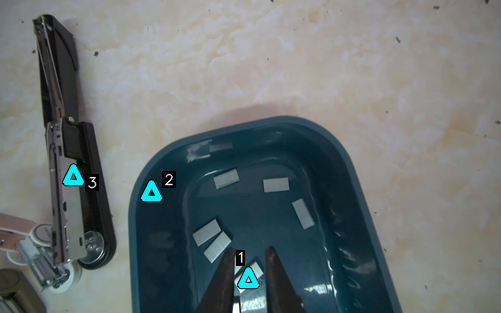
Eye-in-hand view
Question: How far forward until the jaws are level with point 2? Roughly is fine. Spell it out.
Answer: two inches

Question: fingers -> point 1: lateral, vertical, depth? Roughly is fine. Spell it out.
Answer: zero inches right; three inches down; two inches forward

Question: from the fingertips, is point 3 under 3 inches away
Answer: nope

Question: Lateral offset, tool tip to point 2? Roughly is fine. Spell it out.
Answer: three inches left

